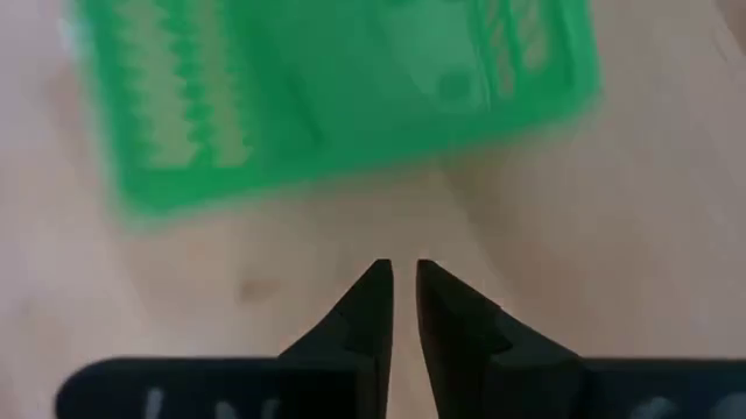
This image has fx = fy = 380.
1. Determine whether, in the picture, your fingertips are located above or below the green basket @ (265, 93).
below
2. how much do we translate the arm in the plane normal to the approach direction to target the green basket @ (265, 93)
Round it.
left 5cm and up 5cm
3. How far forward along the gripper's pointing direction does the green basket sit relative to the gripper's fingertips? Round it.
approximately 5cm
